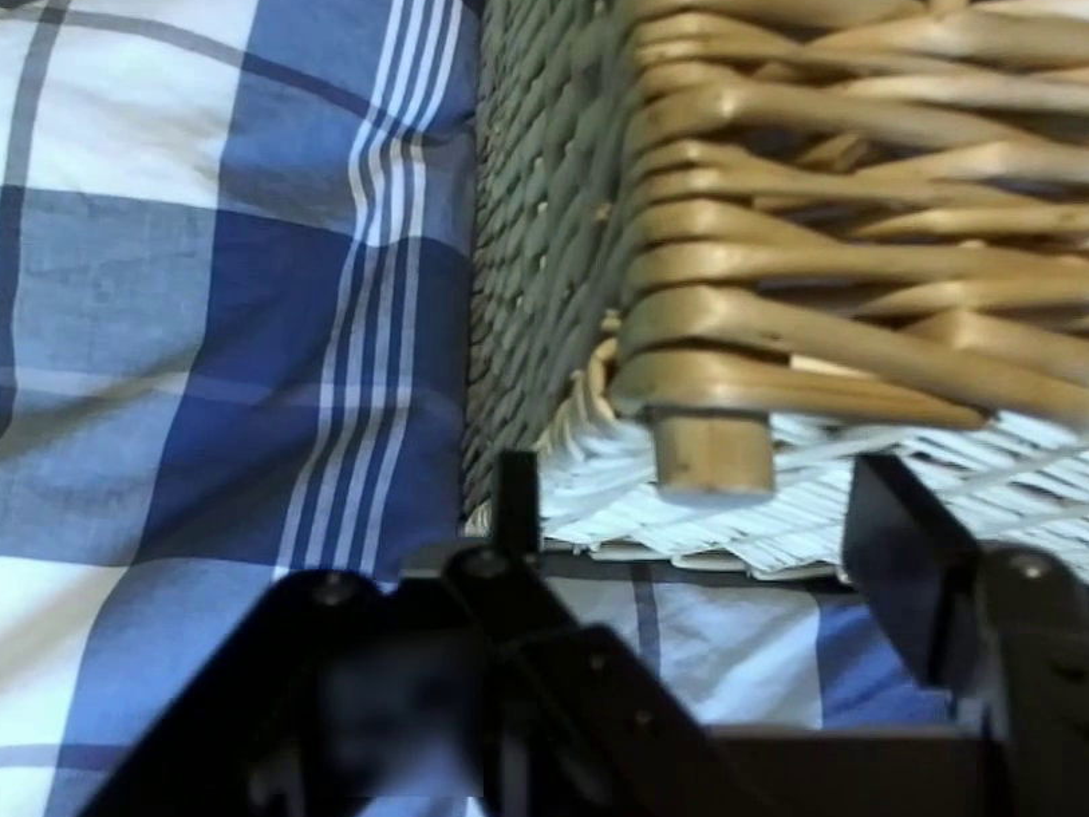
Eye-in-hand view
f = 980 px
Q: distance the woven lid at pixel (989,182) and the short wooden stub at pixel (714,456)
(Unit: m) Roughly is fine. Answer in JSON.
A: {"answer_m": 0.06}
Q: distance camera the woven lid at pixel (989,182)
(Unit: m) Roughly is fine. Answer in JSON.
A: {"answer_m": 0.16}
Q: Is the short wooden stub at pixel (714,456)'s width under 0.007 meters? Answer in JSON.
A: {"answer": false}
